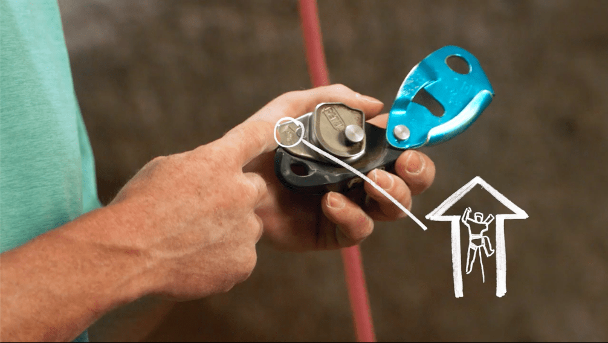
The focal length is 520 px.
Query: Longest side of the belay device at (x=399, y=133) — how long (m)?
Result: 0.150 m
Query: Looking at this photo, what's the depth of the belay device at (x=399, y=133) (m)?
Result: 0.335 m
